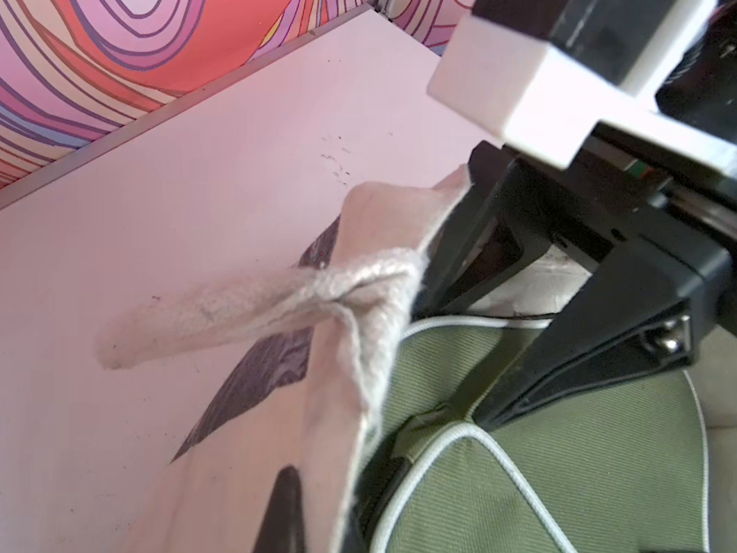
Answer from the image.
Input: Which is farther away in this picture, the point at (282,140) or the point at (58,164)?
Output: the point at (282,140)
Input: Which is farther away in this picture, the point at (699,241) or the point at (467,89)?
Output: the point at (699,241)
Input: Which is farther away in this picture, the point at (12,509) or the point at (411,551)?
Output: the point at (12,509)
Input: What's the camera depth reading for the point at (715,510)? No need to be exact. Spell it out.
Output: eleven inches
